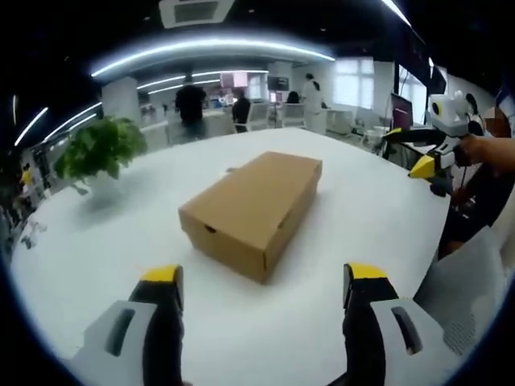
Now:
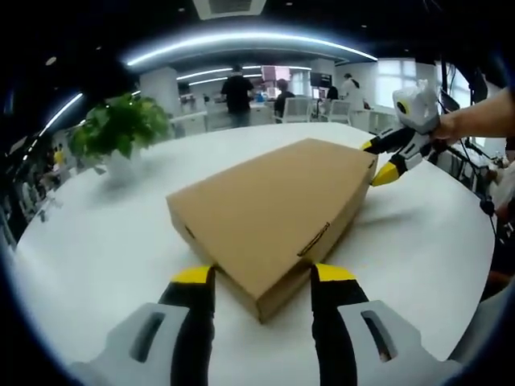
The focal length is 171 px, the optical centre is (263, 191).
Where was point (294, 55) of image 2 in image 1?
[254, 60]
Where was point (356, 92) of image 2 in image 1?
[315, 94]
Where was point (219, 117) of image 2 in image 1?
[180, 127]
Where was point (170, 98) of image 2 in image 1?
[131, 109]
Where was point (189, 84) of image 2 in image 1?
[148, 93]
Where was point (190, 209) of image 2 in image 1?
[198, 216]
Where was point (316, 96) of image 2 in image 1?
[273, 100]
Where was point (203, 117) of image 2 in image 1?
[164, 127]
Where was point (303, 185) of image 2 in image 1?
[267, 192]
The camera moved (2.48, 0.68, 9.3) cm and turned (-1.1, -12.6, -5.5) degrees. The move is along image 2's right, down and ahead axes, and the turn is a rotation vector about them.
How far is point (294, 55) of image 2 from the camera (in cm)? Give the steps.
Same point in image 1: (254, 60)
Lens distortion: too large to triangulate
Depth ≈ 434.1 cm
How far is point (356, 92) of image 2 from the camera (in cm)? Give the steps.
Same point in image 1: (315, 94)
Lens distortion: too large to triangulate
Depth ≈ 272.1 cm
